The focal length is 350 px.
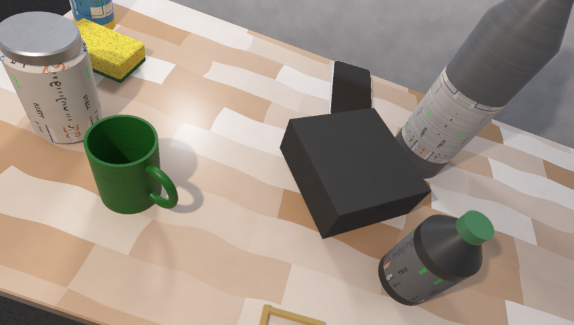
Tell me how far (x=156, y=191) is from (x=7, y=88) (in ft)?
0.857

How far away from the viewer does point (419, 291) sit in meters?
0.379

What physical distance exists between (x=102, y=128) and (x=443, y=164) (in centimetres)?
45.3

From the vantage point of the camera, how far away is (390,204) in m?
0.427

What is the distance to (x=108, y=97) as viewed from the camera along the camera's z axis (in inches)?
19.44

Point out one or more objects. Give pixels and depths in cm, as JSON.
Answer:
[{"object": "box", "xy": [350, 170], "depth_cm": 43.6}, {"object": "mug", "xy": [129, 179], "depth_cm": 34.8}, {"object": "jar", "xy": [51, 74], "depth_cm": 35.1}, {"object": "bottle", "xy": [434, 256], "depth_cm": 34.0}]

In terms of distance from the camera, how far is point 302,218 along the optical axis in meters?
0.450

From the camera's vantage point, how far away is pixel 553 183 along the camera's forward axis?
0.614 meters

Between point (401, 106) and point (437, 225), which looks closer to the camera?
point (437, 225)

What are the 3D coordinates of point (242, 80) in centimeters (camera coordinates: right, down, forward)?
(-7.3, -13.6, 58.2)

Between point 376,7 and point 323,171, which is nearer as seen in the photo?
point 323,171

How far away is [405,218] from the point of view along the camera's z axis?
1.607ft

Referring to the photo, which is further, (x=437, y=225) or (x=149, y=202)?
(x=149, y=202)

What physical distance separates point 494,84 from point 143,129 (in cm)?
39.6

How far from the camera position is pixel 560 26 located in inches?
14.07

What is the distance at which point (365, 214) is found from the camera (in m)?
0.425

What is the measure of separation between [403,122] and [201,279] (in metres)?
0.430

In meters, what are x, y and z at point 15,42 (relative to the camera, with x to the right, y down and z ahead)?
(-0.258, -0.115, 0.335)
